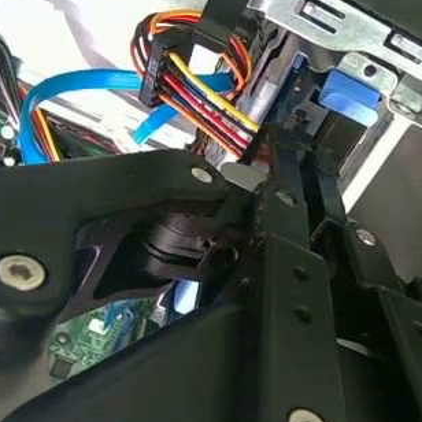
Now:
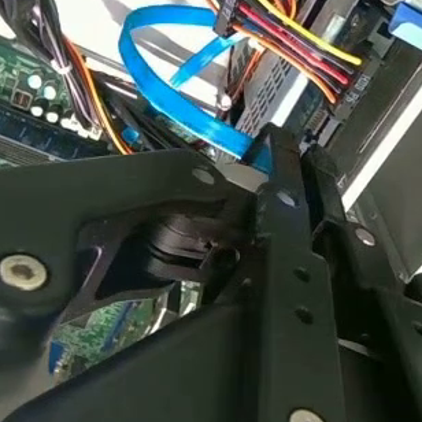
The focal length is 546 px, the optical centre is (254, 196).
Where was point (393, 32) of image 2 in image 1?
[323, 101]
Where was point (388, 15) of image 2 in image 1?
[320, 83]
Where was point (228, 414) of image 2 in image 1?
on the gripper
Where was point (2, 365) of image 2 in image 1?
on the gripper
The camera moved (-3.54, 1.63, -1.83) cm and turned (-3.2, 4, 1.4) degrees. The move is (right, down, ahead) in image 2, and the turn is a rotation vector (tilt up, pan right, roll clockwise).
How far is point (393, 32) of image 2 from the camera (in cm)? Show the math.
Match in image 1: (323, 101)
Lens distortion: small
With the camera's turn undone = (323, 101) rotated by (3.2, -4, -1.4) degrees = (282, 69)
Parallax in x = 282 − 393 = -111 px
Pixels from centre = 282 − 254 = 28 px
Depth = (focal length × move right − pixels from centre × move ahead) ÷ parallax = (546 × (-3.54) − 28 × (-1.83)) ÷ (-111) = (-1932.84 − (-51.24)) ÷ (-111) = -1881.6 ÷ (-111) = 17.0 cm
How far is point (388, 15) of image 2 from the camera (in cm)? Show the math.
Match in image 1: (320, 83)
Lens distortion: small
With the camera's turn undone = (320, 83) rotated by (3.2, -4, -1.4) degrees = (279, 50)
Parallax in x = 279 − 388 = -109 px
Pixels from centre = 279 − 254 = 25 px
Depth = (focal length × move right − pixels from centre × move ahead) ÷ parallax = (546 × (-3.54) − 25 × (-1.83)) ÷ (-109) = (-1932.84 − (-45.75)) ÷ (-109) = -1887.09 ÷ (-109) = 17.3 cm
